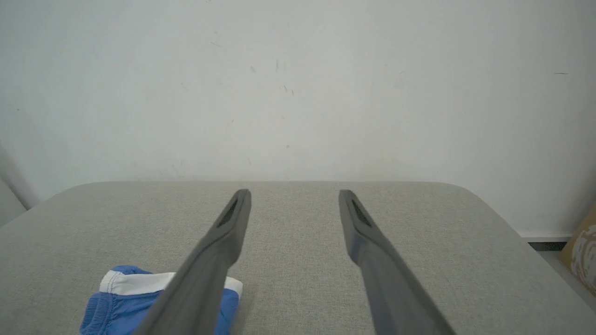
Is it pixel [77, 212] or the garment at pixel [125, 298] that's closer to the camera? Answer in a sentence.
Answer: Between pixel [77, 212] and the garment at pixel [125, 298], the one that comes first in depth is the garment at pixel [125, 298].
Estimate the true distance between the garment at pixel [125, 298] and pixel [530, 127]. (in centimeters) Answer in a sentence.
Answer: The garment at pixel [125, 298] and pixel [530, 127] are 88.8 cm apart.
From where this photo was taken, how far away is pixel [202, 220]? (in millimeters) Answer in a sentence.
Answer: From where the picture was taken, pixel [202, 220] is about 418 mm away.
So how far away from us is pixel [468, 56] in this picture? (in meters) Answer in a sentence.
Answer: Pixel [468, 56] appears at a camera distance of 0.507 m.
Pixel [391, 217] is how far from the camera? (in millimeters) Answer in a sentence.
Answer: Seen from the camera, pixel [391, 217] lies at a depth of 411 mm.
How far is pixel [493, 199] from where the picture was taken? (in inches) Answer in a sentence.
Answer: The range from the camera to pixel [493, 199] is 26.7 in.
